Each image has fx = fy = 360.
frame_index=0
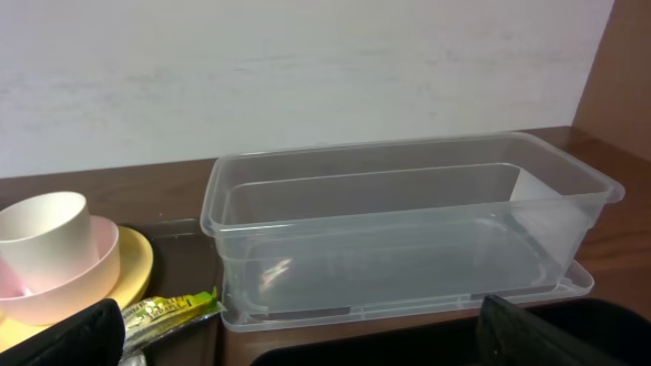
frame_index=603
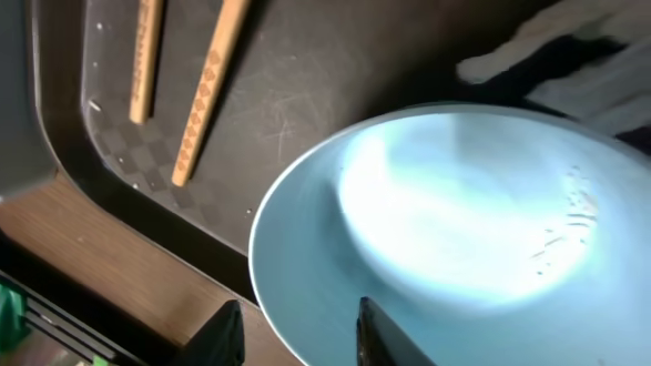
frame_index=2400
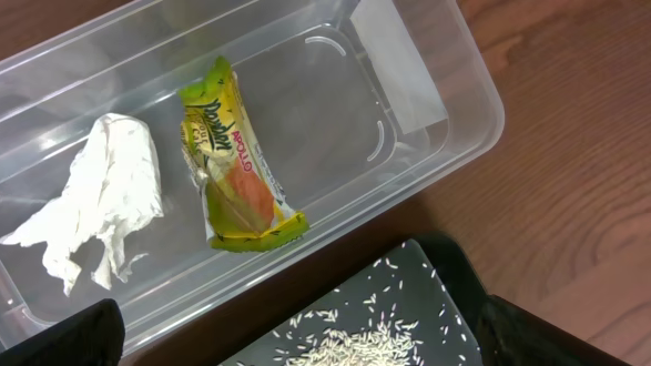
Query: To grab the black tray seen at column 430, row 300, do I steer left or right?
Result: right
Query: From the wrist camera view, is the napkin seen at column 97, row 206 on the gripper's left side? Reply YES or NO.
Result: YES
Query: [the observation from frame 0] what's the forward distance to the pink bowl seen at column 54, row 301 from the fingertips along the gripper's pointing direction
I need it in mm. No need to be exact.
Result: 154
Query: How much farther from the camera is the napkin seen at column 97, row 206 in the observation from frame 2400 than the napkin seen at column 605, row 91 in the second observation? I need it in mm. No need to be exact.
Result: 115
